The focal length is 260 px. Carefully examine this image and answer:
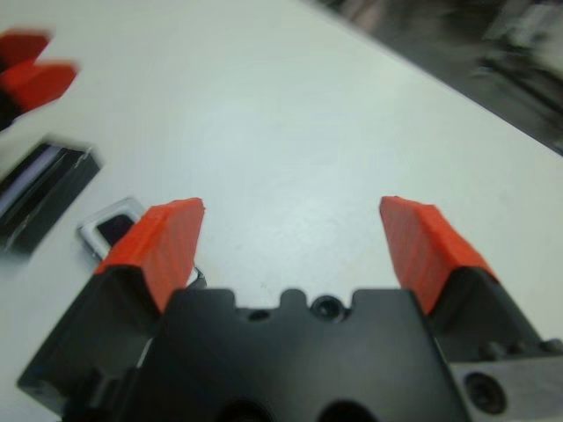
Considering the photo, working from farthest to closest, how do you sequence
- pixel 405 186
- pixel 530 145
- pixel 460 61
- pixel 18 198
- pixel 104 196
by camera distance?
pixel 460 61 > pixel 530 145 > pixel 405 186 > pixel 104 196 > pixel 18 198

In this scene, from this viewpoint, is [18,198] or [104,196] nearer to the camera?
[18,198]

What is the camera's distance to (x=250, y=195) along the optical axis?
0.281 meters

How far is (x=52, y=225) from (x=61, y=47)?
0.345m

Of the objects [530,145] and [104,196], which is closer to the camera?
[104,196]

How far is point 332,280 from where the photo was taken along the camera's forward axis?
0.240 metres

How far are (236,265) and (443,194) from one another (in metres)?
0.264

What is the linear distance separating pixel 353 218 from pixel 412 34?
3.062 meters

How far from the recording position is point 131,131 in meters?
0.309

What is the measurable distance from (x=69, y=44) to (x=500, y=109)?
2550 mm

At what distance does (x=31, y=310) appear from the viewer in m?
0.194

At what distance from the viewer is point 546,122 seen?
1.957 metres

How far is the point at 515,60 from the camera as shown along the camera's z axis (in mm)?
2198

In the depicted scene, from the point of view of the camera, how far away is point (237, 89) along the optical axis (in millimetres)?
383

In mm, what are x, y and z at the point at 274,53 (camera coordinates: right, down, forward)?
(-28, -305, 457)

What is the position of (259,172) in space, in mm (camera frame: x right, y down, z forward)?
(-36, -63, 301)

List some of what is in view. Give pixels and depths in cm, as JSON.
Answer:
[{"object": "box", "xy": [113, 229], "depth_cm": 21.5}, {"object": "lid", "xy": [40, 184], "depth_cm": 22.5}]

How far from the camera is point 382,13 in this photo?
2640 mm
